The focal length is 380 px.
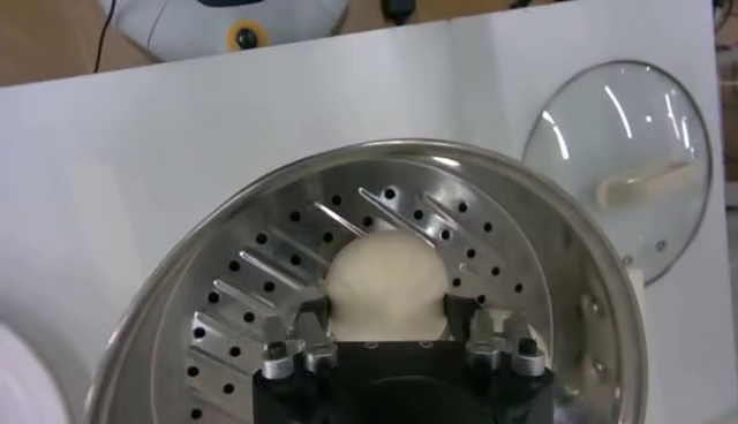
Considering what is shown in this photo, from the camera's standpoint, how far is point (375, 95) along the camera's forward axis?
0.394 m

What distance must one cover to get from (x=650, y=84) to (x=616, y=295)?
394 millimetres

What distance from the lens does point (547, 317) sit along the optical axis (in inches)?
11.17

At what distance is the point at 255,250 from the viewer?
23.1 cm

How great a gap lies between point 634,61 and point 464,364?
50.0 cm

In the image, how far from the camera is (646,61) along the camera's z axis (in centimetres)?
47.5

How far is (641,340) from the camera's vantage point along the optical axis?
0.712 ft

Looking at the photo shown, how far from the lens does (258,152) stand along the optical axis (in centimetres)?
37.0

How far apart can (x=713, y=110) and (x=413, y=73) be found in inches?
16.93

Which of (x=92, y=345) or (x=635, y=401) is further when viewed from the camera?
(x=92, y=345)

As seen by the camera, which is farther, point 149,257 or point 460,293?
point 149,257

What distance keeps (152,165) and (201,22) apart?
602 millimetres

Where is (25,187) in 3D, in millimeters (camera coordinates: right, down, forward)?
(-299, -28, 325)

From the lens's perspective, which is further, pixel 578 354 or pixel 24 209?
pixel 24 209

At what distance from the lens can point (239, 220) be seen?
0.730ft

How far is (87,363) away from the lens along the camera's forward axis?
350 millimetres

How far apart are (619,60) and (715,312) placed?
0.387 metres

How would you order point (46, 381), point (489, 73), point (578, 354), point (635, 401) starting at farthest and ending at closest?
point (489, 73)
point (46, 381)
point (578, 354)
point (635, 401)

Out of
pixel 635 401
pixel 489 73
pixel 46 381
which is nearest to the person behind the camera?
pixel 635 401

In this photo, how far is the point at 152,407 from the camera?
217 millimetres

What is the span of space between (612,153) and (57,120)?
23.39 inches

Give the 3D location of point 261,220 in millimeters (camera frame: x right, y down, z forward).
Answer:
(-66, 1, 228)

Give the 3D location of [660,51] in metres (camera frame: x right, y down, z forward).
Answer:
(0.368, -0.214, 0.480)
